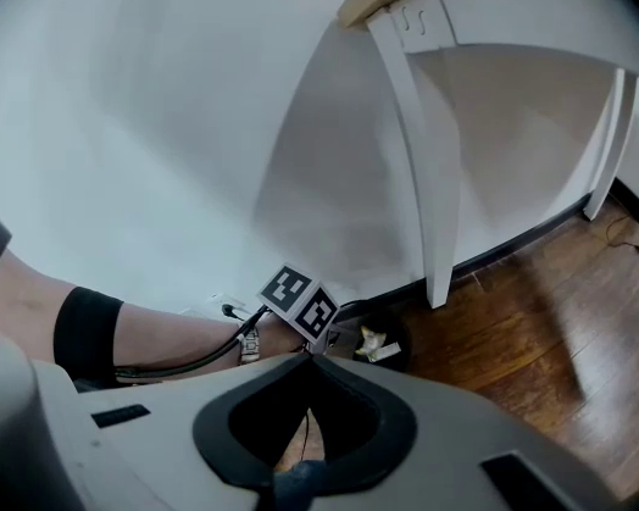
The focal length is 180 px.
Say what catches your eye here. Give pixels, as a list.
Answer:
- black band (89,327)
- white wall (173,112)
- dark cable (190,367)

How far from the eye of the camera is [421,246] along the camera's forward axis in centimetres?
44.7

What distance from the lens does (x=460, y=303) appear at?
0.543 metres

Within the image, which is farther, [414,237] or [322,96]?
[414,237]

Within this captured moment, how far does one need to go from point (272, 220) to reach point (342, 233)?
0.472 ft

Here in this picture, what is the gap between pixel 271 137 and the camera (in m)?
0.232

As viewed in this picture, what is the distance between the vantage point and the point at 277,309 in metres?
0.201

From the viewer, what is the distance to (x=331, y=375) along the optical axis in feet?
0.257

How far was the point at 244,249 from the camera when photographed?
1.250 feet

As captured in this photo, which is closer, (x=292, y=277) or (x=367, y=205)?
(x=292, y=277)

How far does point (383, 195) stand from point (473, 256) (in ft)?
1.496

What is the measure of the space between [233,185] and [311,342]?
26.8 centimetres

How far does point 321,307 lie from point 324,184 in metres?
0.198

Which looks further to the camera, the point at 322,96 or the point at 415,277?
the point at 415,277

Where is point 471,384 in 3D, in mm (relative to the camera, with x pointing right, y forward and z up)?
(465, 388, -386)

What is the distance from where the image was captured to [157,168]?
0.747 ft

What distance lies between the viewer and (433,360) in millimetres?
487

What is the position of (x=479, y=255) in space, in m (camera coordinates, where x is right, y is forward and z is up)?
(0.547, 0.513, 0.006)
